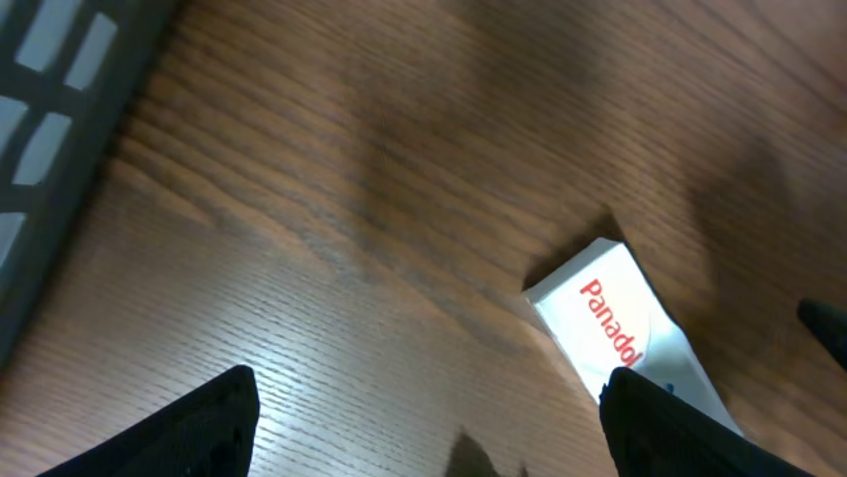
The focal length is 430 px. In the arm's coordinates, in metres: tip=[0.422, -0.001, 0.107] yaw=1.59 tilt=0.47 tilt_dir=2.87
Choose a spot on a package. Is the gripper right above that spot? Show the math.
Package: at (613, 329)
Spot straight below the gripper: (390, 307)
Gap right in the image ≈ 0.102 m
Gap up in the image ≈ -0.008 m
Image right, in the arm's axes = (cos(yaw), sin(yaw)) = (cos(1.59), sin(1.59)) = (-0.019, 1.000)
Image up, in the arm's axes = (-sin(yaw), cos(yaw)) = (-1.000, -0.019)
Move = gap right · image right + gap up · image up = 0.102 · (-0.019, 1.000) + (-0.008) · (-1.000, -0.019) = (0.006, 0.102) m
New position = tip + move = (0.422, -0.001) + (0.006, 0.102) = (0.428, 0.101) m
Length of the move = √(0.006² + 0.102²) = 0.102 m
Lined up (within 0.02 m)? 0.102 ≥ 0.02, so no
